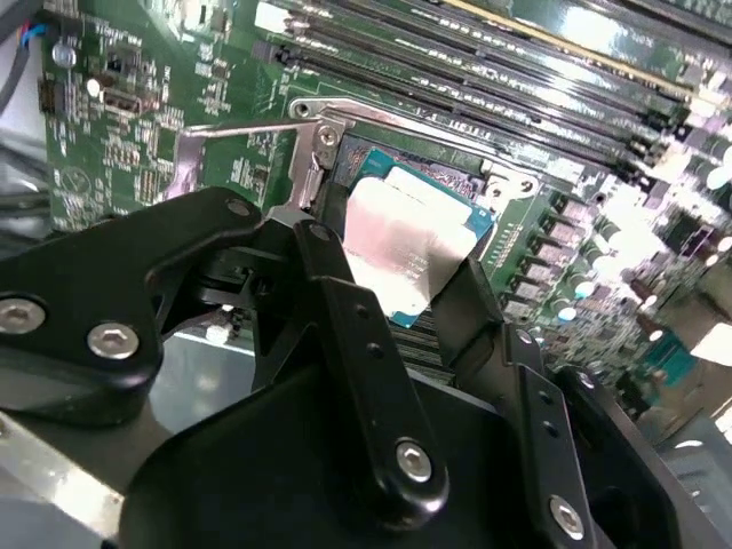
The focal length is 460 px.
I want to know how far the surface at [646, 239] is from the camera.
19.6 cm
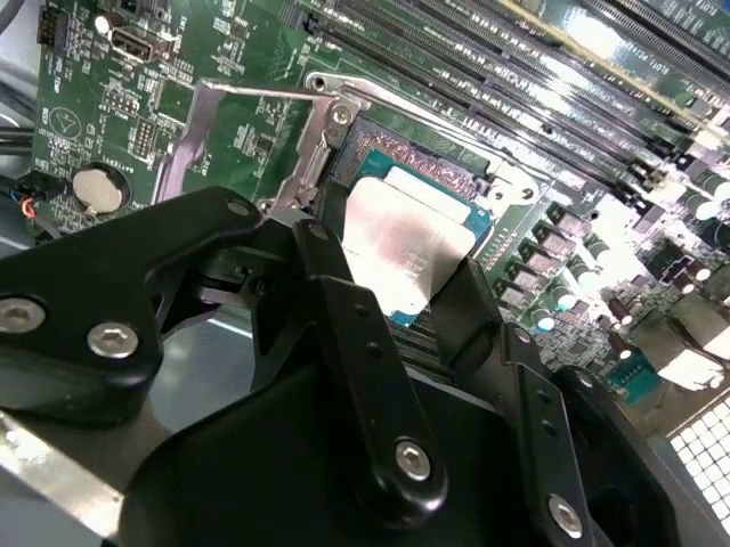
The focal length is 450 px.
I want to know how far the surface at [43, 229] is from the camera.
19.8 cm
